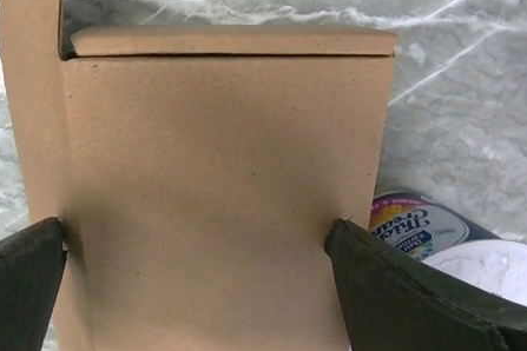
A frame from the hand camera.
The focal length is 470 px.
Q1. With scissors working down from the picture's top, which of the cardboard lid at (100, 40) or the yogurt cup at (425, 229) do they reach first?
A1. The cardboard lid.

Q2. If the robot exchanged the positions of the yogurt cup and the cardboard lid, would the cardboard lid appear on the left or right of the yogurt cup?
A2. Right.

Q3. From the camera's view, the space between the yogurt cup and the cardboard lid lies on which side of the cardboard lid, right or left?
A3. Right.

